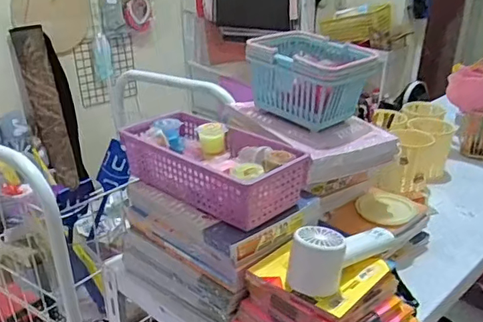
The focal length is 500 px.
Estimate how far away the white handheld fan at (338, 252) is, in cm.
55.9
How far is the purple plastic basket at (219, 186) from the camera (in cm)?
65.8
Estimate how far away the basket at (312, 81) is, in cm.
72.3
